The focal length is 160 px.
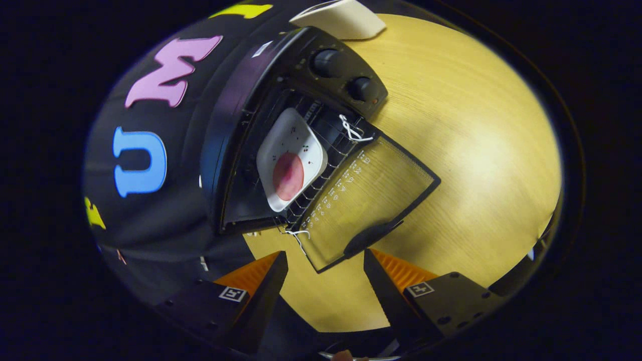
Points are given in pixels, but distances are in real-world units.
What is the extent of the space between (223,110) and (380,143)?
24.3 cm

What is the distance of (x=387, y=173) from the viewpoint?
24.4 centimetres

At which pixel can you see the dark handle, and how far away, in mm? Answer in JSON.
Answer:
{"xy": [373, 235], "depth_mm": 216}

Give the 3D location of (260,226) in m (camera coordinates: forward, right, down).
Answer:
(0.276, -0.120, 0.082)

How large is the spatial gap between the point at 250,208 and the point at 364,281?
0.273 m

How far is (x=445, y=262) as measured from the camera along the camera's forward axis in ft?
0.588

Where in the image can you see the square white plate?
(289, 136)

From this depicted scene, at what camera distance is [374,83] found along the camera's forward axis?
0.158 m

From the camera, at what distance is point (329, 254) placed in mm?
311

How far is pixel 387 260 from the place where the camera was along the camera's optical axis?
118 mm

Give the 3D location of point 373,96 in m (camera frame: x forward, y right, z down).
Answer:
(0.174, 0.062, -0.133)

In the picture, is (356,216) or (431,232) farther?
(356,216)

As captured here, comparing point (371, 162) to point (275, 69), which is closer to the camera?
point (275, 69)

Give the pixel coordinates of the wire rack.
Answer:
(323,179)

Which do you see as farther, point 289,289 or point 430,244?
point 289,289

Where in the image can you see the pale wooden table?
[476,150]

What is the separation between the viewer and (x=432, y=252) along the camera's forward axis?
0.644 ft

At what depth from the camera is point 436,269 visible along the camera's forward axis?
0.617 ft

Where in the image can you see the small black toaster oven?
(301, 100)

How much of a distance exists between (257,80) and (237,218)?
0.781ft

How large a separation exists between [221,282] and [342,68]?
0.232m

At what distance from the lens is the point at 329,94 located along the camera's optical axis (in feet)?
0.503
